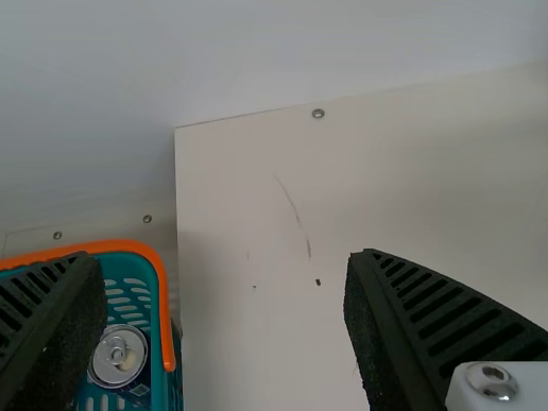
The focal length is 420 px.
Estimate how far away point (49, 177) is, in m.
0.536
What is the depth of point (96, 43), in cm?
38.7
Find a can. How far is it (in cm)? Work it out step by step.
Position in the image: (119, 369)
Edge pixels: (119, 324), (119, 395)
Size in the image = 395 − 324 = 71 px
Physical size ≈ 5.8 cm
Distance from the camera = focal length × physical size ÷ size in the image = 420 × 5.8 ÷ 71 = 34.3 cm
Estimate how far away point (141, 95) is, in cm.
44.4
